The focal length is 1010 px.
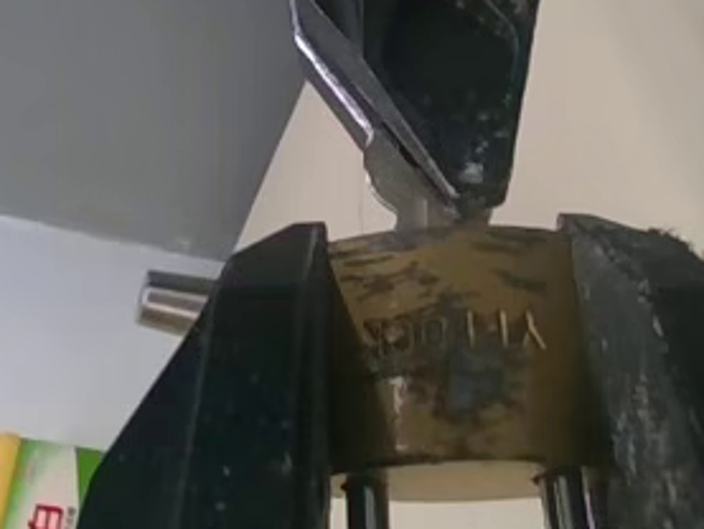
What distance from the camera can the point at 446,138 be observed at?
0.098m

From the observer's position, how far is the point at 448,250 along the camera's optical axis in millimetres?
89

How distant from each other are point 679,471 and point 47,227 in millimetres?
934

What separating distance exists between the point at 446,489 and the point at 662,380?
0.103 feet

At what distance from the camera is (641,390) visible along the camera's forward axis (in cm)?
7.5

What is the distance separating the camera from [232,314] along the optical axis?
7.7 centimetres

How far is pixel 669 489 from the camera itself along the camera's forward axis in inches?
2.72

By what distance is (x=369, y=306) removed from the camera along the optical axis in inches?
3.47

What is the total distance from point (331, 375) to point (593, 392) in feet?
0.074

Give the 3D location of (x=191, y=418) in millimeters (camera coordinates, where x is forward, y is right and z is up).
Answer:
(68, -11, -10)

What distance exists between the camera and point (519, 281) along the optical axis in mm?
88

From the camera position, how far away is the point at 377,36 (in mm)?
99

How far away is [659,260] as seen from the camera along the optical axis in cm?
8.1

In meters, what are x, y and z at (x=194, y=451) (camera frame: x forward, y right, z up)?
(0.066, -0.010, -0.012)

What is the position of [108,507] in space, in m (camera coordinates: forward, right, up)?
(0.065, -0.015, -0.015)

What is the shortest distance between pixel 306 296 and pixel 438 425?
0.053 ft
